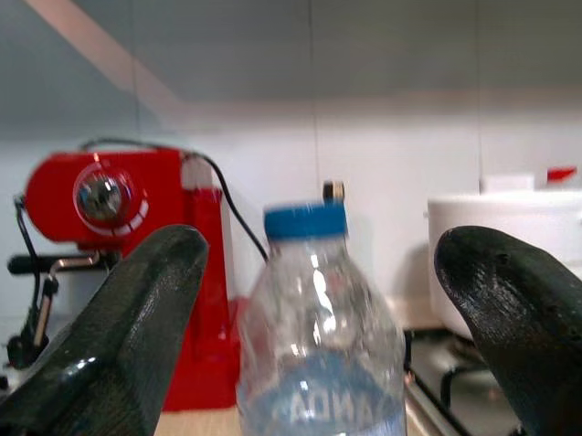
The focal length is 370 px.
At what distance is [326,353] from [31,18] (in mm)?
697

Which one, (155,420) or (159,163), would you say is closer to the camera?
(155,420)

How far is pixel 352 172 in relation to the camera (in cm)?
61.1

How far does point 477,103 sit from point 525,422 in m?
0.670

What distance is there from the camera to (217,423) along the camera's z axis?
0.367 metres

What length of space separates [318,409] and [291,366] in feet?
0.049

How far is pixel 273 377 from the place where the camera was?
0.119 metres

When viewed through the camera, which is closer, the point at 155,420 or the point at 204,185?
the point at 155,420

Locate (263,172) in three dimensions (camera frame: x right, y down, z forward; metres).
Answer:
(-0.044, -0.074, 0.598)

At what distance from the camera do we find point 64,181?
14.64 inches

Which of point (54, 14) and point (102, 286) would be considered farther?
point (54, 14)

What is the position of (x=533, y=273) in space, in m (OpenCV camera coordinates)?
(0.045, 0.010, 0.068)

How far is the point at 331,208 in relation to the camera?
0.429 feet

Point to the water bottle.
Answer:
(321, 318)

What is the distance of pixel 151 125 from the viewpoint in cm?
58.6

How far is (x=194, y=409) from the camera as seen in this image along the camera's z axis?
386mm

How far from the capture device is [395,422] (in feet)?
0.393

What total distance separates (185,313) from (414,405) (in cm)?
35.2
